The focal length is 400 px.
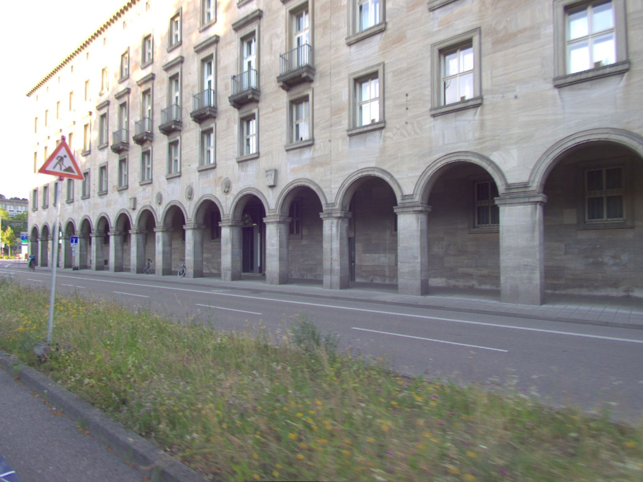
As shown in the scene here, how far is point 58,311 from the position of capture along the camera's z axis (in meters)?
8.07

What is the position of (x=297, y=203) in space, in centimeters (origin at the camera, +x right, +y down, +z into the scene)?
(-142, -213, 2345)

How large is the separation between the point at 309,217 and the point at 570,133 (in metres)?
13.3

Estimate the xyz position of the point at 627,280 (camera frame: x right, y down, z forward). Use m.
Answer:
(10.19, 1.30, 14.22)

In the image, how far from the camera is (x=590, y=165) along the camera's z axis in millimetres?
14894

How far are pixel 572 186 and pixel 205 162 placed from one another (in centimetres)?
1843

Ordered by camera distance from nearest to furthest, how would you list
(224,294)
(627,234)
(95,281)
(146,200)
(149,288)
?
1. (627,234)
2. (224,294)
3. (149,288)
4. (95,281)
5. (146,200)

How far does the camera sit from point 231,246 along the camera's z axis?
857 inches

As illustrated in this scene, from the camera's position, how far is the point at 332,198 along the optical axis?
689 inches

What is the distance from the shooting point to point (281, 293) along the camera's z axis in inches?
665

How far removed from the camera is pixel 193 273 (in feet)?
78.7

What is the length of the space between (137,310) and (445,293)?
36.3 feet

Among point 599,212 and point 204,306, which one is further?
point 599,212

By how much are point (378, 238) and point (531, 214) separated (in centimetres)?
805

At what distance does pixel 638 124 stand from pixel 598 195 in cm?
410

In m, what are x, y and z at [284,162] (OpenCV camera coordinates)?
(-1.83, -3.69, 19.34)

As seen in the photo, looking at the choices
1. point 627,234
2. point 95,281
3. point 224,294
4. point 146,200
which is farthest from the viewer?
point 146,200

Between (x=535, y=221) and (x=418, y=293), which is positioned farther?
(x=418, y=293)

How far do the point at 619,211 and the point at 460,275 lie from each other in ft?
19.0

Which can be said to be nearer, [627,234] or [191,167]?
[627,234]

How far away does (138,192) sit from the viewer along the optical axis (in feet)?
93.2

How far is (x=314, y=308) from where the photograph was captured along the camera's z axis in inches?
491

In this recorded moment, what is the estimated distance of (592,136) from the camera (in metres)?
11.9
